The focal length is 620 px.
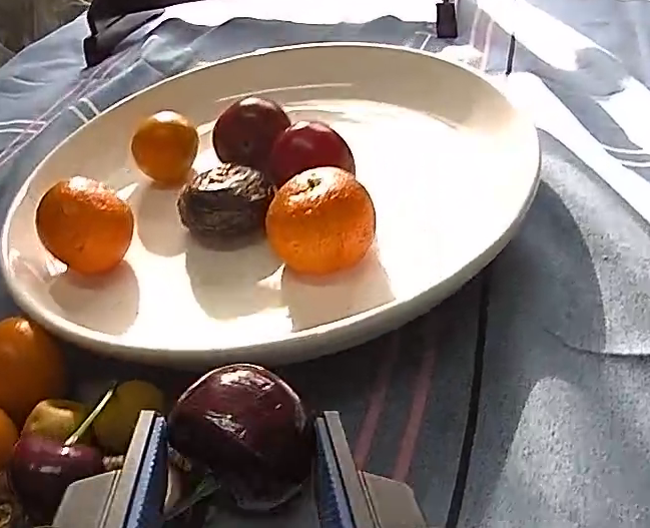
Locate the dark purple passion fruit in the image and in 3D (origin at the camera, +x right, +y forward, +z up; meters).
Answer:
[238,430], at (-0.016, 0.114, -0.032)

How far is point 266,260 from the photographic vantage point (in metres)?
0.263

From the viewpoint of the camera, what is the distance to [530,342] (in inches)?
8.15

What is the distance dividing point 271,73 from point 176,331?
0.203 metres

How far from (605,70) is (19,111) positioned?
1.528 feet

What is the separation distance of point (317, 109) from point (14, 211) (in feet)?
0.593

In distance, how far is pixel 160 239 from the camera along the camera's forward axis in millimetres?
288

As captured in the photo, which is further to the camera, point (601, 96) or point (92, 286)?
point (601, 96)

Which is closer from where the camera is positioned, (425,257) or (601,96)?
(425,257)

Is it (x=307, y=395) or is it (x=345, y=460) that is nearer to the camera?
(x=345, y=460)

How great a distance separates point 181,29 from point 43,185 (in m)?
0.302

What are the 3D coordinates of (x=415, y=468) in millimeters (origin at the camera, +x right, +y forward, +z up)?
(29, 185, -63)

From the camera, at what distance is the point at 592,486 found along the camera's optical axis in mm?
158

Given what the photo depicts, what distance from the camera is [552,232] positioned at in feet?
0.833

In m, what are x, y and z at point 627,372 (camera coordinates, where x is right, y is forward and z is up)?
(0.106, 0.194, -0.036)

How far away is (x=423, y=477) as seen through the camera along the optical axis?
18.2 cm

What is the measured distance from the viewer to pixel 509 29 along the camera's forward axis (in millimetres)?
456

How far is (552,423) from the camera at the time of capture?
0.175 meters
